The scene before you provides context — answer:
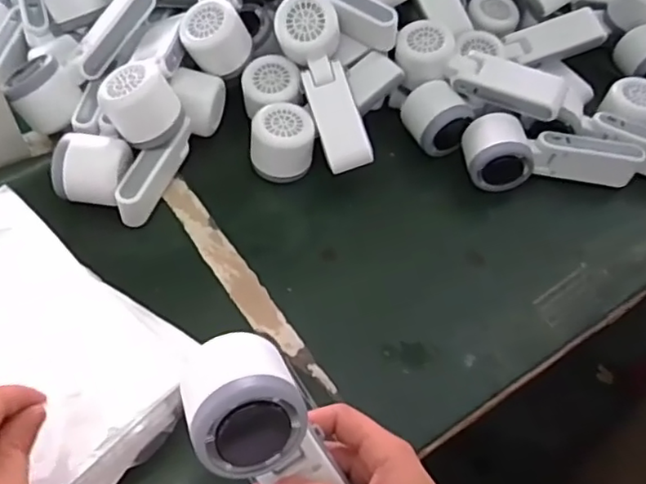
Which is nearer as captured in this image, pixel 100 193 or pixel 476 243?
pixel 100 193

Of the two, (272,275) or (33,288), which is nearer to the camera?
(33,288)

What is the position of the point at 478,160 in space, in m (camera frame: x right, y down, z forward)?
(0.144, -0.076, 0.586)

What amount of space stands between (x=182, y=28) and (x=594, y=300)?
44.5cm

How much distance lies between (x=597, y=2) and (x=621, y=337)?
0.807 m

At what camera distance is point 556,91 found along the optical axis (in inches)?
23.01

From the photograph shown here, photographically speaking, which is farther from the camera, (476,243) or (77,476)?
(476,243)

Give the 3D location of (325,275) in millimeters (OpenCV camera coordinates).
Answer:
(2, 29, 538)

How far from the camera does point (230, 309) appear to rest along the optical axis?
50.7cm

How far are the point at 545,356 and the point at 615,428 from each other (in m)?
0.483

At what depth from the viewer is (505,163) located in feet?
1.902

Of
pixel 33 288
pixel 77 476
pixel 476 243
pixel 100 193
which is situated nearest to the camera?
pixel 77 476

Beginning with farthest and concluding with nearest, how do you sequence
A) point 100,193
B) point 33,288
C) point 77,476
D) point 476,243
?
point 476,243 → point 100,193 → point 33,288 → point 77,476

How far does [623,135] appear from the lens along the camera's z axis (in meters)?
0.611

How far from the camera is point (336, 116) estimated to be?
0.565m

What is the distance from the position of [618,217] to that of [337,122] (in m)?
0.284

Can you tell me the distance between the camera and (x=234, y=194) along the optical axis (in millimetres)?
581

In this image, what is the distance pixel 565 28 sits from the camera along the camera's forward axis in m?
0.664

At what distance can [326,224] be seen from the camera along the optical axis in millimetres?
571

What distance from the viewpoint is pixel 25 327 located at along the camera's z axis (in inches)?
16.75

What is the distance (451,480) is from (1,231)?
76.7cm

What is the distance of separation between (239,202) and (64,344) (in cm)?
20.9

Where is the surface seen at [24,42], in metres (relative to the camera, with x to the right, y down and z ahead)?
(-0.303, -0.204, 0.624)
